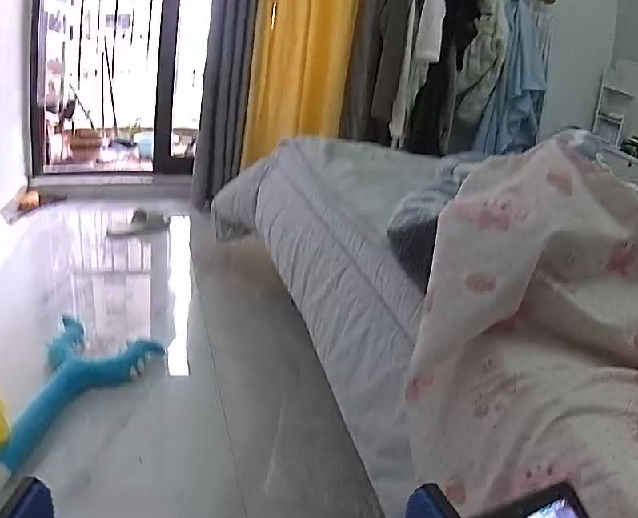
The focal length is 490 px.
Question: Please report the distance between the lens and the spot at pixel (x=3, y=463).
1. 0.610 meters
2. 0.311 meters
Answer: 1. 0.610 meters

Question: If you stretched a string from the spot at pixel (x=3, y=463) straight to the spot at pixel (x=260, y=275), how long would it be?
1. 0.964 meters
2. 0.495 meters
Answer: 1. 0.964 meters

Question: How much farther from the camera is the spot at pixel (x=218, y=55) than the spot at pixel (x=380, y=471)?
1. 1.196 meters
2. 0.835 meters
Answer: 1. 1.196 meters

